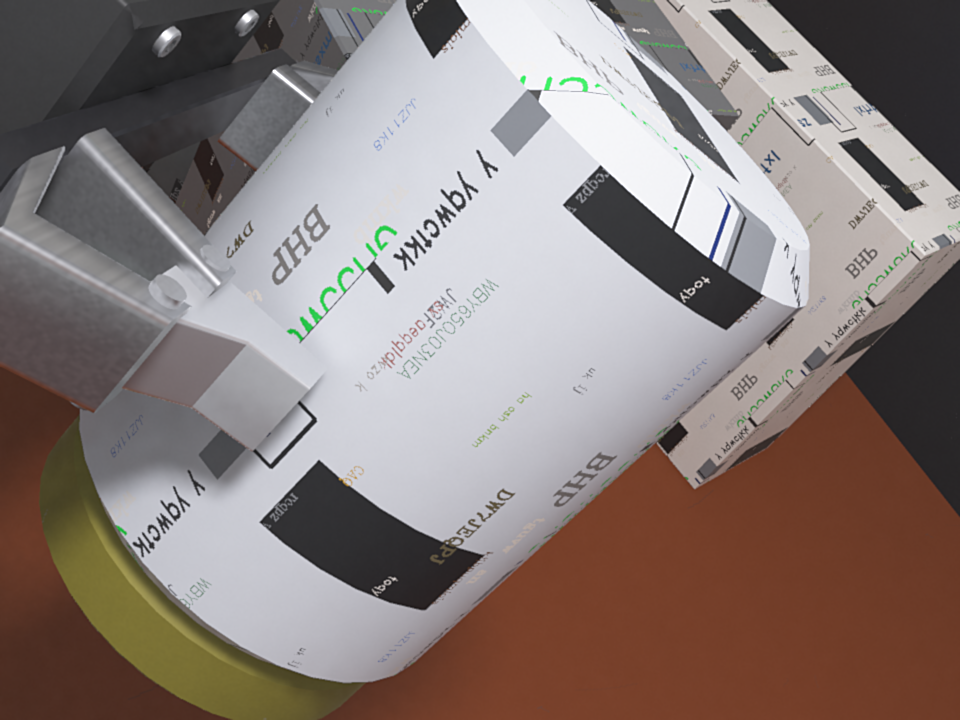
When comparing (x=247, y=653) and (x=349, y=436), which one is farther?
(x=247, y=653)

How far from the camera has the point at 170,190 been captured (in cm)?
53.6

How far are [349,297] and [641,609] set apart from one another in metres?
0.368

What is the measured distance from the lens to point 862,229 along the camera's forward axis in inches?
19.33

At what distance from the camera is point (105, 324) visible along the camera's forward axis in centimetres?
15.2

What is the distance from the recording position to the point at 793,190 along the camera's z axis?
50.7 cm

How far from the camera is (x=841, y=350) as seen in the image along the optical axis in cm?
52.9

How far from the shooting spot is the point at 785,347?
528mm

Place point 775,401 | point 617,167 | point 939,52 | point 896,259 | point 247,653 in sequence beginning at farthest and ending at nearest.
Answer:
point 939,52 → point 775,401 → point 896,259 → point 247,653 → point 617,167

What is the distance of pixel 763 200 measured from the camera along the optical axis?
0.196 meters

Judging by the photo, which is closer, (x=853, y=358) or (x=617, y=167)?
(x=617, y=167)

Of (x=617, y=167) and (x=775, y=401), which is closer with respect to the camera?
(x=617, y=167)

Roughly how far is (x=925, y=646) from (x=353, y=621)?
0.454 m

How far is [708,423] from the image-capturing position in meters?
0.564

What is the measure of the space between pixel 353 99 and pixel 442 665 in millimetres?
311

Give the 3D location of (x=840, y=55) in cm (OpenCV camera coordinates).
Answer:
(24.2, -20.5, 85.4)

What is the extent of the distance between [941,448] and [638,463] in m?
0.355

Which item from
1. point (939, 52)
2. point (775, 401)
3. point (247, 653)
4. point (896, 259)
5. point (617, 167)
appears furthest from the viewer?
point (939, 52)

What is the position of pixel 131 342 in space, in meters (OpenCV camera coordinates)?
(-0.042, -0.002, 0.154)

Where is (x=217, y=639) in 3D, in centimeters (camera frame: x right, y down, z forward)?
(-4.2, 4.5, 20.4)

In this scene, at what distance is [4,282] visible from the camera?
0.147 metres

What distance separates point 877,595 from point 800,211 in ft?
0.644

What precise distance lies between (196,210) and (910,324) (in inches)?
22.98
